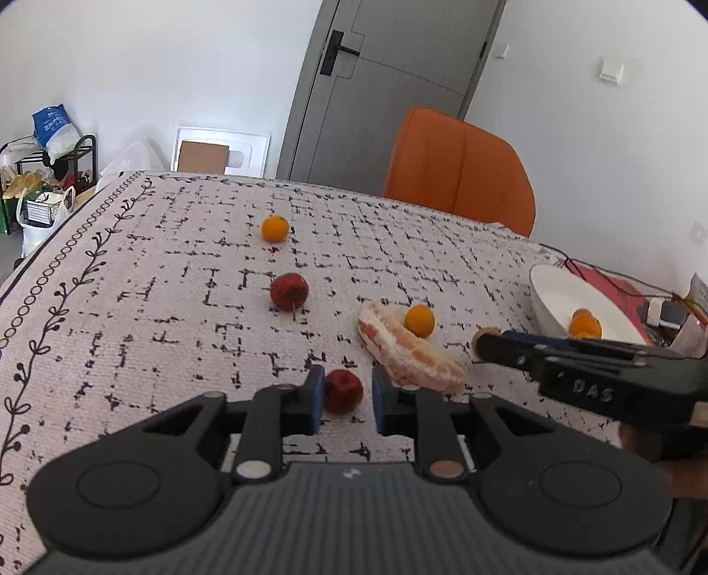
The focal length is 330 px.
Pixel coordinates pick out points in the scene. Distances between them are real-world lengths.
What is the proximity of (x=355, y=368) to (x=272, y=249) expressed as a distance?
0.452 ft

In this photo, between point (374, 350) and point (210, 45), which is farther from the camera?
point (210, 45)

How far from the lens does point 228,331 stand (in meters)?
0.19

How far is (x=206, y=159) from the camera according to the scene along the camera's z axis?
1.37 meters

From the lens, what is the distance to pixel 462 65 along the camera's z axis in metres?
1.34

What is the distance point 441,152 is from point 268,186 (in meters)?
0.48

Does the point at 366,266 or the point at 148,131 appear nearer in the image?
the point at 366,266

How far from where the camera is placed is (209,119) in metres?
1.30

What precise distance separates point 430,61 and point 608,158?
3.326 feet

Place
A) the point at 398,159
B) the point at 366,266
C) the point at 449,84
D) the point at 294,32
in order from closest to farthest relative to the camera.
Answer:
the point at 366,266 < the point at 398,159 < the point at 294,32 < the point at 449,84

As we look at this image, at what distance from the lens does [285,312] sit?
217 mm

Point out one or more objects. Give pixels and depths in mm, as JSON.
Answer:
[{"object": "small orange", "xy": [419, 320], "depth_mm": 233}, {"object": "peeled pomelo segment", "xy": [409, 352], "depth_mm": 199}, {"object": "grey door", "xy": [398, 89], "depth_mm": 1388}, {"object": "small red fruit", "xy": [343, 390], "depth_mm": 168}, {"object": "rack", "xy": [94, 155], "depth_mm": 1183}]

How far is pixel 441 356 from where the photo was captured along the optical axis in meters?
0.21

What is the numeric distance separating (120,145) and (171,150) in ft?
0.99

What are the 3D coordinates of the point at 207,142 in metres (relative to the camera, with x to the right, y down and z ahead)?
(-0.689, -0.731, 1.345)

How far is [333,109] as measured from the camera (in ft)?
4.60

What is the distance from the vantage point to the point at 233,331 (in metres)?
0.19

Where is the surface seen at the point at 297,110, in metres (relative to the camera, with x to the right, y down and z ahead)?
(-0.255, -0.874, 1.370)
